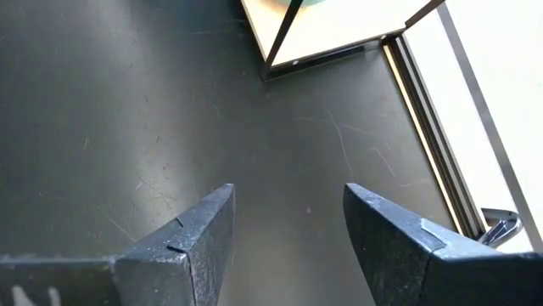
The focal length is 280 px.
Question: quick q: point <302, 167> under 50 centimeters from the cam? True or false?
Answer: True.

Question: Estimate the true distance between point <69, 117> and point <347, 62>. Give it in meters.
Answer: Straight line: 0.364 meters.

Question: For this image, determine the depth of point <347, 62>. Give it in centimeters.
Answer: I'd say 39.6 centimeters.

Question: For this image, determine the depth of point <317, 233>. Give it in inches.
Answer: The depth is 13.8 inches.

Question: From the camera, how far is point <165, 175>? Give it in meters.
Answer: Roughly 0.330 meters.

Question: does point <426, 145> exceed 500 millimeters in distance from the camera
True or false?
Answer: False.

